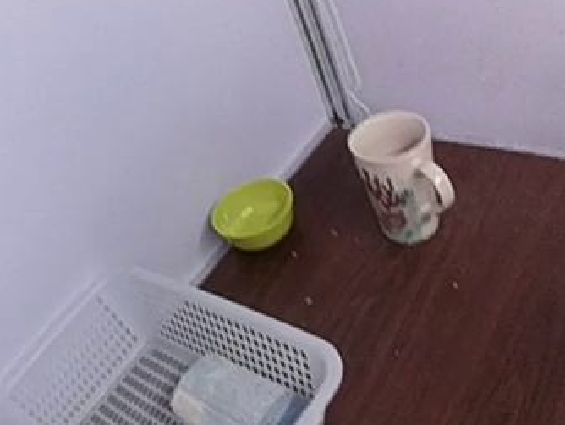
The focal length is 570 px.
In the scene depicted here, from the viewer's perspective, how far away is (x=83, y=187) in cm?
63.2

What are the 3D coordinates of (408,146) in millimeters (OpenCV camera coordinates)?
(146, -77, 647)

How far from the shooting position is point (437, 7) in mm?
743

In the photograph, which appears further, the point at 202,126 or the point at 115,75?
the point at 202,126

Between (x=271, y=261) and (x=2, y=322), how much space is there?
0.35m

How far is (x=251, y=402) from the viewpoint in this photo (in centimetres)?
51.5

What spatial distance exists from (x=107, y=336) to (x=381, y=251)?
1.157 ft

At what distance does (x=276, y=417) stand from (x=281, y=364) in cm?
5.5

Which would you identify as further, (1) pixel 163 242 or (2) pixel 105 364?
(1) pixel 163 242

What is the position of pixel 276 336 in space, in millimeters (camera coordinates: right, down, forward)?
(-5, 113, 514)

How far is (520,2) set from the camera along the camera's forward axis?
66.3 cm

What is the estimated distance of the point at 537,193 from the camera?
2.211ft

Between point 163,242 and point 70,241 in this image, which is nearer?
point 70,241

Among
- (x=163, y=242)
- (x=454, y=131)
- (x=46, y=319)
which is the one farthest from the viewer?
(x=454, y=131)

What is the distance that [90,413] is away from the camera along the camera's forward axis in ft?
2.07

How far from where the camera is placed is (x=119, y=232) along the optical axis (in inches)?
26.83

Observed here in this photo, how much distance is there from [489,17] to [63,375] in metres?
0.71

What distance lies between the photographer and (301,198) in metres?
0.82

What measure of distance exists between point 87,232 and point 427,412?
0.43m

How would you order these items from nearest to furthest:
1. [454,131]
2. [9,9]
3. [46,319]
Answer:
[9,9], [46,319], [454,131]

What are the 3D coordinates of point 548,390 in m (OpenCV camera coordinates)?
(0.256, 0.166, 0.484)

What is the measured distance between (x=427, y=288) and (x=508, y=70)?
1.134 feet

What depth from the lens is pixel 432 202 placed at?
24.97 inches
